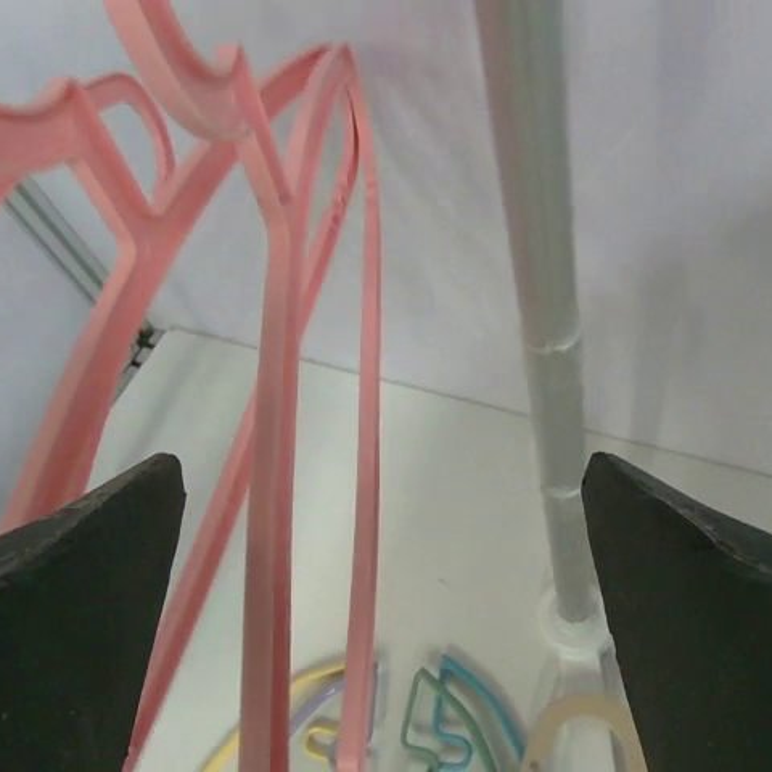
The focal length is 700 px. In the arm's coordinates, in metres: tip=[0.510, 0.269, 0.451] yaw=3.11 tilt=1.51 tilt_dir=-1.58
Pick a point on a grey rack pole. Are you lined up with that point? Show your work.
Grey rack pole: at (534, 143)
Where the gripper would land if lowered vertically: (538, 753)
Gap right in the image ≈ 0.043 m
Gap up in the image ≈ 0.079 m
Image right, in the arm's axes = (cos(yaw), sin(yaw)) = (cos(3.11), sin(3.11)) = (-1.000, 0.032)
Image up, in the arm's axes = (-sin(yaw), cos(yaw)) = (-0.032, -1.000)
Move = gap right · image right + gap up · image up = 0.043 · (-1.000, 0.032) + 0.079 · (-0.032, -1.000) = (-0.046, -0.078) m
Goal = tip + move = (0.510, 0.269) + (-0.046, -0.078) = (0.464, 0.191) m
Length of the move = √((-0.046)² + (-0.078)²) = 0.091 m
Lined up (within 0.02 m)? 0.091 ≥ 0.02, so no
